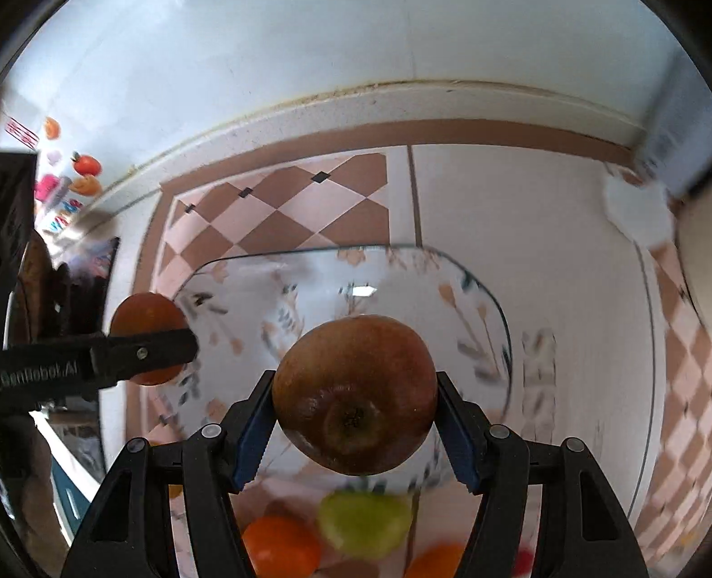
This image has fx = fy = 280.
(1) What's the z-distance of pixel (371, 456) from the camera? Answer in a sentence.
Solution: Its depth is about 0.080 m.
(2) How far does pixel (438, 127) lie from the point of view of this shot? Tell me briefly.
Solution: Around 0.230 m.
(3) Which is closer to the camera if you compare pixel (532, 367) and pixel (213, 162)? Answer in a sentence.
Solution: Pixel (532, 367) is nearer.
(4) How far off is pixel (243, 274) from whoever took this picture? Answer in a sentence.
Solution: The depth is 0.207 m.
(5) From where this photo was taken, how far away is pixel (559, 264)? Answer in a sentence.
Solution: It's 0.175 m away.
